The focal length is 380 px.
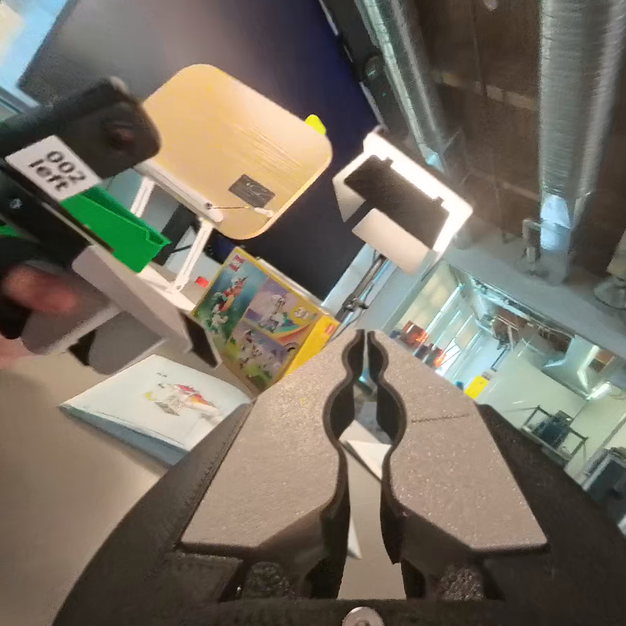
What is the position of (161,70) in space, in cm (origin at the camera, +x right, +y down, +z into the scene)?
(-48.6, -79.6, 150.8)

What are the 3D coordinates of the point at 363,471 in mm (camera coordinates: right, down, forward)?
(70, 214, 483)

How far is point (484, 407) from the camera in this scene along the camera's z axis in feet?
0.29

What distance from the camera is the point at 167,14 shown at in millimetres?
1445

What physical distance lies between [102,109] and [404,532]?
285mm

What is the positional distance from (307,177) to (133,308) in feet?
1.69

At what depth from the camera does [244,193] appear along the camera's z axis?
666 mm

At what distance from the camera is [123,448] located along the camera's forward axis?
0.873ft

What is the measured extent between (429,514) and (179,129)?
31.26 inches

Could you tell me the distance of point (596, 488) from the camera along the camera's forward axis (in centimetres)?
159.2

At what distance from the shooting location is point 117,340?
247 millimetres

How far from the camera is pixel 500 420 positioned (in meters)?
0.08

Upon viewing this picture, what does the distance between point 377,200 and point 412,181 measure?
6.6 centimetres

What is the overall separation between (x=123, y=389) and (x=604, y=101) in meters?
2.95

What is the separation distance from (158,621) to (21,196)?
211mm

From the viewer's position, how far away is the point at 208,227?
68.9cm

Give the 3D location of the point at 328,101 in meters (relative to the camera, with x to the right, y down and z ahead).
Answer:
(0.095, -0.955, 1.936)

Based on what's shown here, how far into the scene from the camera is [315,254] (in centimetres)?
238.2
